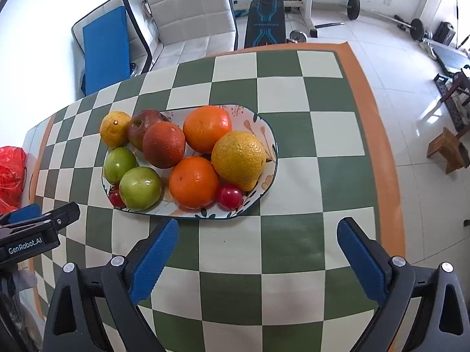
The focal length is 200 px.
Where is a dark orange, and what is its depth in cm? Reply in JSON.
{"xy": [207, 123], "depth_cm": 22.9}
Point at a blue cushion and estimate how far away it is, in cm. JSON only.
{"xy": [106, 40], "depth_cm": 61.0}
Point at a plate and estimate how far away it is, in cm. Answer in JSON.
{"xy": [245, 120], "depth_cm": 26.8}
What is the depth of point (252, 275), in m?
0.216
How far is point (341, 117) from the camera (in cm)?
28.1
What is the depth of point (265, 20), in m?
1.227
